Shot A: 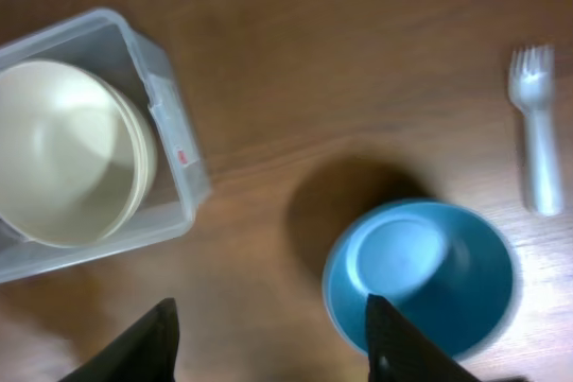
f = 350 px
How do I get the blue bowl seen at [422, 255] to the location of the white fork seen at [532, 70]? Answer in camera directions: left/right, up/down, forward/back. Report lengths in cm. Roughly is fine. Right 8 centimeters / up 18 centimeters / back 6 centimeters.
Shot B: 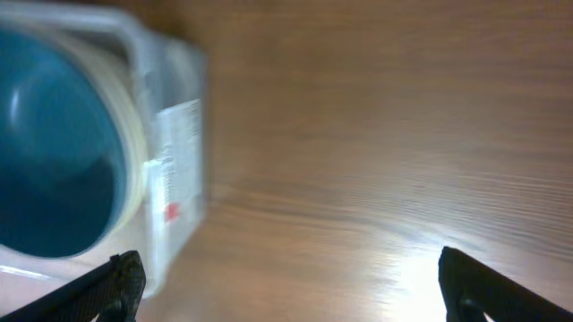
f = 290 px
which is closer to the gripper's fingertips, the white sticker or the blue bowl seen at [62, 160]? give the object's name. The white sticker.
